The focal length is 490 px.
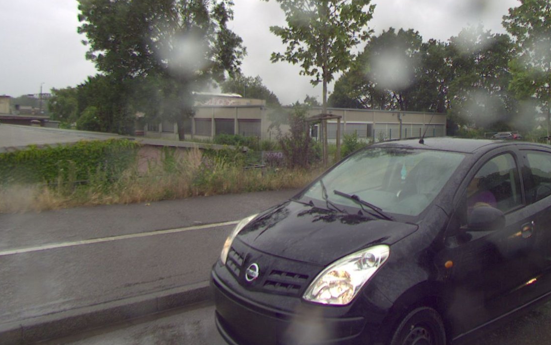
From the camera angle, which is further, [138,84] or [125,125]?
[125,125]

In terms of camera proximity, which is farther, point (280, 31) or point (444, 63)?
point (444, 63)

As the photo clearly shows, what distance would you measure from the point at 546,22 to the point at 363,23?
34.0 feet

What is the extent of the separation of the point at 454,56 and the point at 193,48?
132 ft

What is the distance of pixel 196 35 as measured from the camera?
35520 mm

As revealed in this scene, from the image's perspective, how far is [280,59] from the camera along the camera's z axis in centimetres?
1186

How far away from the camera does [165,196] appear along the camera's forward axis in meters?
8.82

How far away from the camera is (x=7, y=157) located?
57.7 feet

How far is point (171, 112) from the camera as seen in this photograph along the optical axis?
33.6 metres

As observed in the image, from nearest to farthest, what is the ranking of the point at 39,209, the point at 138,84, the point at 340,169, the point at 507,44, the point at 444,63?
the point at 340,169
the point at 39,209
the point at 138,84
the point at 507,44
the point at 444,63

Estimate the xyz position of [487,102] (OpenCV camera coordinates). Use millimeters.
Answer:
(26955, -8477, 60116)

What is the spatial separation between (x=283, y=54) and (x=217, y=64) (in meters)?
28.6

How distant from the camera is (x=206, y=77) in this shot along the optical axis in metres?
35.3

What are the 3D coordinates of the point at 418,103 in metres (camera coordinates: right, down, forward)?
(21.82, -10.14, 72.71)

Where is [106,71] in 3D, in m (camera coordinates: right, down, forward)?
(-11.56, -6.72, 34.21)

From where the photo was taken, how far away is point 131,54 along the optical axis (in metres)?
33.2

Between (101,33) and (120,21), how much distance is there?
8.81 ft

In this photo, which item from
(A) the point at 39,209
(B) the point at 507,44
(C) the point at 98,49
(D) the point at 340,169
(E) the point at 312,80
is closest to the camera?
(D) the point at 340,169

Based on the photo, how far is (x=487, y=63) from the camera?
58.8 metres

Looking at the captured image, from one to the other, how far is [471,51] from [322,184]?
64718mm

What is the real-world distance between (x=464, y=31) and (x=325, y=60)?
191 feet

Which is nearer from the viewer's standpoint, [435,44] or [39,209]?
[39,209]

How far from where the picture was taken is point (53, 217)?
6963 mm
